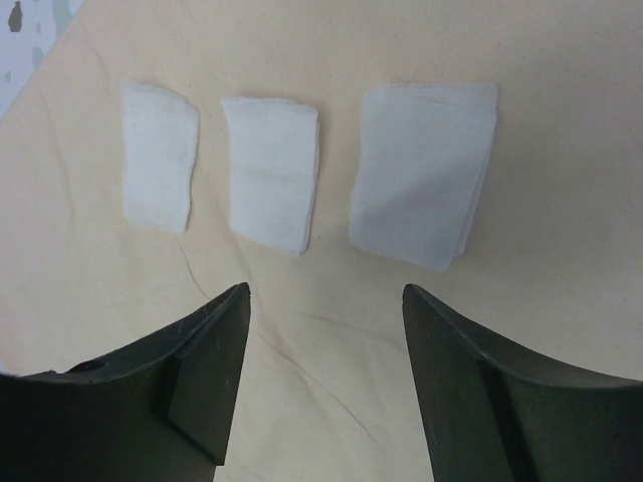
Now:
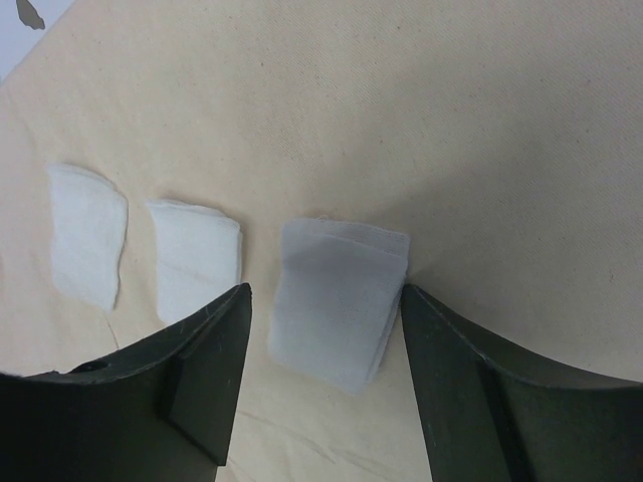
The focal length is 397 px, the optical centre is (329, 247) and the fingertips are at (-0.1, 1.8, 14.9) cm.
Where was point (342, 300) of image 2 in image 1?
[426, 169]
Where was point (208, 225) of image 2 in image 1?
[284, 117]
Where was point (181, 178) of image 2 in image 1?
[255, 76]
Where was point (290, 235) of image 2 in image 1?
[370, 109]
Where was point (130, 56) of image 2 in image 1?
out of view
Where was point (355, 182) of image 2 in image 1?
[436, 42]
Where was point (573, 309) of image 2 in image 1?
out of view
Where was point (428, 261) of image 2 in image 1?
[518, 113]
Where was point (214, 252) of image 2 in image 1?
[291, 144]
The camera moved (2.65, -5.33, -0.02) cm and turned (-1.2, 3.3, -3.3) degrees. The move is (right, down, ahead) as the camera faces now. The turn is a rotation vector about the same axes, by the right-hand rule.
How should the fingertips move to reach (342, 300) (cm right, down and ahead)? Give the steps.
In image 1: (426, 169)
Lens distortion: small
Without the rotation = (426, 169) rotated by (1.2, -3.3, 3.3) degrees = (407, 166)
Parallax in y = 166 - 300 = -134 px
Pixels from centre = 166 - 247 = -81 px
Depth = (focal length × move down - pixels from centre × move ahead) / parallax = (397 × (-5.33) - (-81) × (-0.02)) / (-134) = (-2116.01 - 1.62) / (-134) = -2117.63 / (-134) = 15.8 cm
Right of the camera = (x - centre x) × depth / focal length = (342 - 329) × 15.8 / 397 = 0.5 cm
Down from the camera = (y - centre y) × depth / focal length = (300 - 247) × 15.8 / 397 = 2.1 cm
From the fingertips = (right, down, depth) - fingertips = (0.5, 2.1, 15.8) - (-0.1, 1.8, 14.9) = (0.6, 0.3, 0.9) cm
Would closing now pinch that exact spot? yes
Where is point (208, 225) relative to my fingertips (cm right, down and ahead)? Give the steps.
In image 1: (284, 117)
Lens distortion: small
Without the rotation = (284, 117) rotated by (1.2, -3.3, 3.3) degrees = (268, 104)
Parallax in y = 104 - 225 = -121 px
Pixels from centre = 104 - 247 = -143 px
Depth = (focal length × move down - pixels from centre × move ahead) / parallax = (397 × (-5.33) - (-143) × (-0.02)) / (-121) = (-2116.01 - 2.86) / (-121) = -2118.87 / (-121) = 17.5 cm
Right of the camera = (x - centre x) × depth / focal length = (208 - 329) × 17.5 / 397 = -5.3 cm
Down from the camera = (y - centre y) × depth / focal length = (225 - 247) × 17.5 / 397 = -1.0 cm
From the fingertips = (right, down, depth) - fingertips = (-5.3, -1.0, 17.5) - (-0.1, 1.8, 14.9) = (-5.2, -2.8, 2.6) cm
Would closing now pinch that exact spot? no
